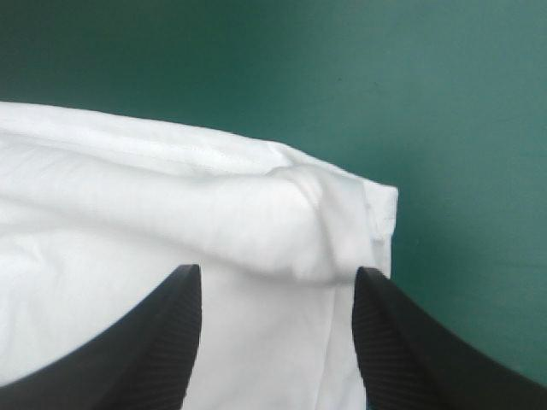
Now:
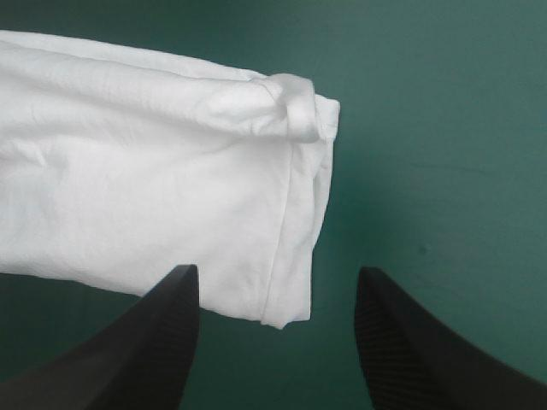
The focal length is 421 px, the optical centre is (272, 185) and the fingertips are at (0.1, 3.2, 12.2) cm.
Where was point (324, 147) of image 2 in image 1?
[379, 246]
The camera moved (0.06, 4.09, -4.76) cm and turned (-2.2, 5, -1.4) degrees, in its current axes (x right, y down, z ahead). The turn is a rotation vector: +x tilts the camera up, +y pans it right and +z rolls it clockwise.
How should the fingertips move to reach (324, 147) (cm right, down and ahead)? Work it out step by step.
In image 1: (379, 246)
Lens distortion: small
With the camera's turn undone = (379, 246) rotated by (2.2, -5, 1.4) degrees = (339, 231)
Disparity in y = 231 - 147 = 84 px
Pixels from centre = 231 - 185 = 46 px
Depth = (focal length · move down - pixels from centre · move ahead) / disparity = (421 · 4.09 - 46 · (-4.76)) / 84 = (1721.89 - (-218.96)) / 84 = 1940.85 / 84 = 23.1 cm
Right of the camera = (x - centre x) · depth / focal length = (324 - 272) · 23.1 / 421 = 2.9 cm
Down from the camera = (y - centre y) · depth / focal length = (147 - 185) · 23.1 / 421 = -2.1 cm
Offset = (right, down, depth) - fingertips = (2.9, -2.1, 23.1) - (0.1, 3.2, 12.2) = (2.8, -5.3, 10.9) cm
Would closing now pinch that exact spot? no
